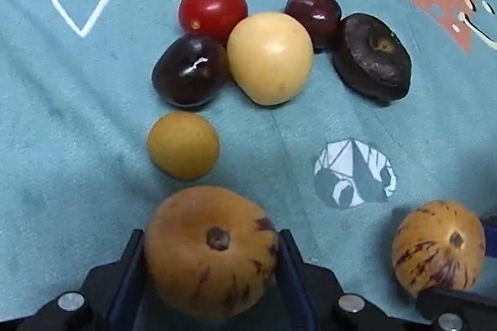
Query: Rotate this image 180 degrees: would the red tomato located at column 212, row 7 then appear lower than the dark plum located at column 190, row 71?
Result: yes
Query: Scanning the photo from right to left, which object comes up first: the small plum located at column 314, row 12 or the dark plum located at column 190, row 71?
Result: the small plum
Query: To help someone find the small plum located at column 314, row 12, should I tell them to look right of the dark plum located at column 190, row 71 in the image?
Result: yes
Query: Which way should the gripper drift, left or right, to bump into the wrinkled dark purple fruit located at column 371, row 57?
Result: right
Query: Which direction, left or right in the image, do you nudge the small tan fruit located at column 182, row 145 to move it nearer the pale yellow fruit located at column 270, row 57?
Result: right
